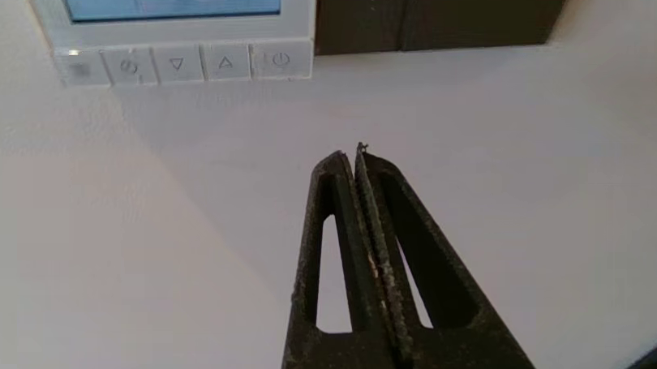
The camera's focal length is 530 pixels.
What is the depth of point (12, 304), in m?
0.318
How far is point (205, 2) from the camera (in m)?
0.151
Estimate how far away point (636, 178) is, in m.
0.257
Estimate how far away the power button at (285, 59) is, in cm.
16.8
